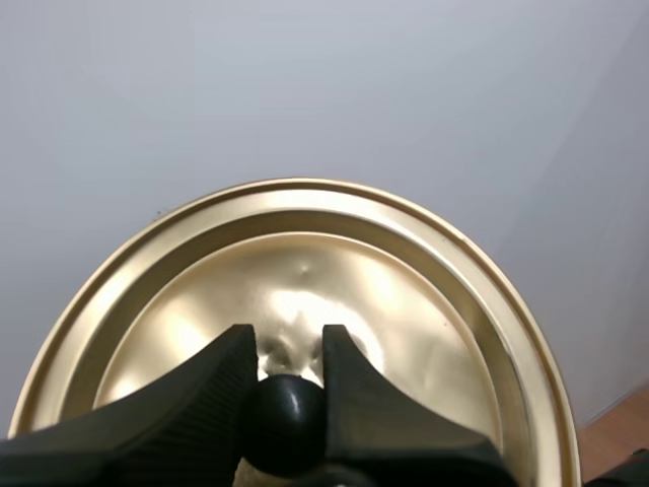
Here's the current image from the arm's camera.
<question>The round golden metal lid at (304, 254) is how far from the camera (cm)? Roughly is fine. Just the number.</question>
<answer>15</answer>
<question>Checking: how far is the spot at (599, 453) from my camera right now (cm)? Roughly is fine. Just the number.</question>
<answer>55</answer>
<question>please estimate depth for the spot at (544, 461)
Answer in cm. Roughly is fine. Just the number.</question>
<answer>12</answer>
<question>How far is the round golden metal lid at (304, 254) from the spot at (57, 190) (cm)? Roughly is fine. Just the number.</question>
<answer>22</answer>
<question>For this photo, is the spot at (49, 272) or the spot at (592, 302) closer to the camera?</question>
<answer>spot at (49, 272)</answer>
